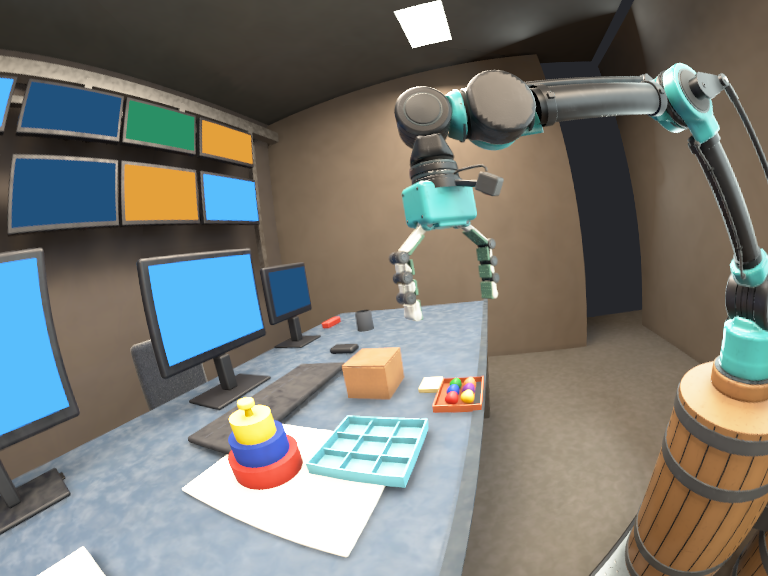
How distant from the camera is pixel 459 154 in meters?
2.62

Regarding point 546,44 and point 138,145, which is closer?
point 138,145

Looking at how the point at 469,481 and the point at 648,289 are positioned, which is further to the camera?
the point at 648,289

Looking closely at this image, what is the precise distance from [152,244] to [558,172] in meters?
3.42

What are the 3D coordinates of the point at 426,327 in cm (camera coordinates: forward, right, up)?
(142.7, 19.8, -18.4)

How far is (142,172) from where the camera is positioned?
147.7 centimetres

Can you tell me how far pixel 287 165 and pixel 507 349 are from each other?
304.0cm

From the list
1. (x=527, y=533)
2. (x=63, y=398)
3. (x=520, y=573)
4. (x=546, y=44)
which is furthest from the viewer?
(x=546, y=44)

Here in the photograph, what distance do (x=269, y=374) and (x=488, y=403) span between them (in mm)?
1344

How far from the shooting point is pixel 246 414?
0.48 metres

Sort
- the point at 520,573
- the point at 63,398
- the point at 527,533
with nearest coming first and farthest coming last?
the point at 63,398 → the point at 520,573 → the point at 527,533

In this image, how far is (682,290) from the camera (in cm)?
174.2

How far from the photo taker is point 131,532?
27.4 cm

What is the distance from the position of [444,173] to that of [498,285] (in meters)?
2.55

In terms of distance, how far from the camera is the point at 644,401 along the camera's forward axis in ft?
4.55

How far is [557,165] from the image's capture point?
7.694ft

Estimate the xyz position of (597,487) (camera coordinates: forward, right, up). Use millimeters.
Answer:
(939, 944, -882)

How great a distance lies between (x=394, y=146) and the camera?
280.2cm

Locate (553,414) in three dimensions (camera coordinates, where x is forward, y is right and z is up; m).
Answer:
(1.624, 1.056, -0.788)

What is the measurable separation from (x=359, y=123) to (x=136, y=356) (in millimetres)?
2825

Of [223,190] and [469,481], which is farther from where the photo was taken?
[223,190]

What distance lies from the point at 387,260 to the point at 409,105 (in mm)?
2674

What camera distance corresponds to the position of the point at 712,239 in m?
1.26
